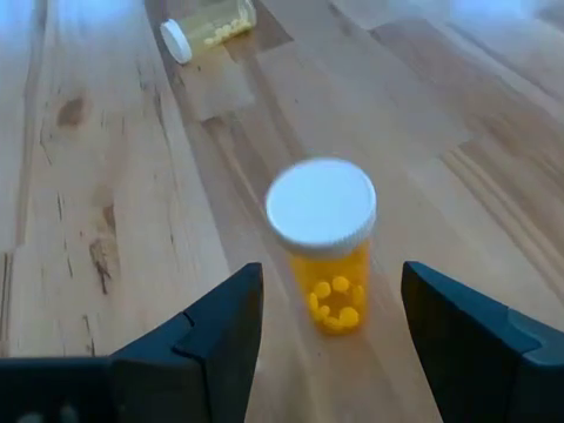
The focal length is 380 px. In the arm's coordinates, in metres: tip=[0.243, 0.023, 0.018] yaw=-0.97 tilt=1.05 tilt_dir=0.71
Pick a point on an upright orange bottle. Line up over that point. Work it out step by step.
Upright orange bottle: at (326, 240)
Spot straight below the gripper: (339, 277)
Offset right in the image ≈ -0.001 m
Offset up in the image ≈ -0.007 m (measured in the arm's xy plane; from this camera angle, the point appears above the landing spot)
Image right, in the arm's axes = (cos(yaw), sin(yaw)) = (cos(-0.97), sin(-0.97)) = (0.565, -0.825)
Image up, in the arm's axes = (-sin(yaw), cos(yaw)) = (0.825, 0.565)
Move = offset right × image right + offset up × image up = -0.001 × (0.565, -0.825) + (-0.007) × (0.825, 0.565) = (-0.006, -0.003) m
Target = tip + move = (0.243, 0.023) + (-0.006, -0.003) = (0.237, 0.020) m
Length of the move = √((-0.006)² + (-0.003)²) = 0.007 m
Lined up before moving (within 0.02 m)? 0.007 < 0.02, so yes
